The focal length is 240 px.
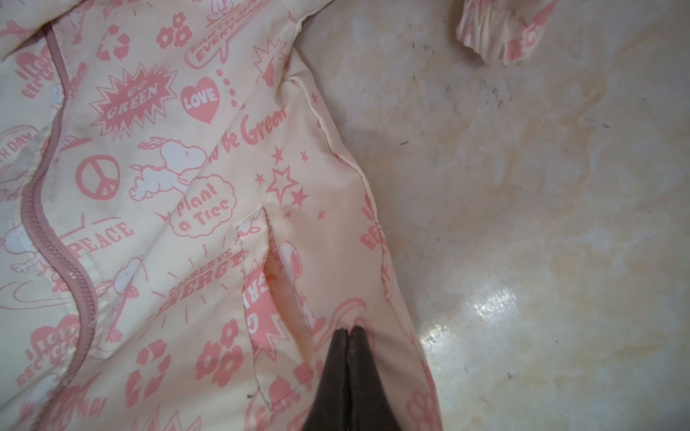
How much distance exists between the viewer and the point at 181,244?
0.176m

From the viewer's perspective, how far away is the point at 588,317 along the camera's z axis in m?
0.147

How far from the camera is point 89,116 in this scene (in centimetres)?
19.4

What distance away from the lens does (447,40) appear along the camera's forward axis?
0.167 meters

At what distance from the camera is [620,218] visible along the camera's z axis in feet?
0.475

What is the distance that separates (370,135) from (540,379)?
0.608ft

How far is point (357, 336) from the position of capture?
0.088 metres

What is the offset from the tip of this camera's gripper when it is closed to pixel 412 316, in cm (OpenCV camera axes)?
(4.6, 1.7, 7.3)

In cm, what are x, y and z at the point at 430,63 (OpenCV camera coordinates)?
(5.9, -9.8, 16.9)

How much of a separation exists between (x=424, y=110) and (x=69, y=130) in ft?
0.923

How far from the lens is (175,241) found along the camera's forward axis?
6.97 inches

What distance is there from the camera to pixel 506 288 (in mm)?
157

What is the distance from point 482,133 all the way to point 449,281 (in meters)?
0.095

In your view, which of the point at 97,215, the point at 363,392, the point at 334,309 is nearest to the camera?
the point at 363,392

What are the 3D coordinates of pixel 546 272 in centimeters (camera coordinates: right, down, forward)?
(12.6, 3.5, 15.2)

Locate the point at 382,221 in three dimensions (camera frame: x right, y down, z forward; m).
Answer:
(0.026, 0.006, 0.173)

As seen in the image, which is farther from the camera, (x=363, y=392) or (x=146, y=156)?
(x=146, y=156)

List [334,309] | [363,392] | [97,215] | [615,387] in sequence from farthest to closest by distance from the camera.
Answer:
[97,215], [615,387], [334,309], [363,392]

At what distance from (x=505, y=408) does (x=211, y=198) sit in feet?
0.781

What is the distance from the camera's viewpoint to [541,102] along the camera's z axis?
15.4 centimetres

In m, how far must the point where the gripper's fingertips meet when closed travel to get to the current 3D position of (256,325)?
0.073

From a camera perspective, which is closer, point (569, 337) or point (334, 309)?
point (334, 309)

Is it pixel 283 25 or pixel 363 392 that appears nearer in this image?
pixel 363 392

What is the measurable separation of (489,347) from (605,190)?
0.376 feet

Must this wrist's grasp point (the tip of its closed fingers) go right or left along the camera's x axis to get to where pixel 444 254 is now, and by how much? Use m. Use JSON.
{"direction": "right", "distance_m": 0.066}

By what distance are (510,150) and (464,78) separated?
54 mm

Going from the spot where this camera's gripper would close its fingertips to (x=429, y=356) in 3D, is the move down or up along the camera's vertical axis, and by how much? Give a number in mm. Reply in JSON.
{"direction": "down", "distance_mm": 41}
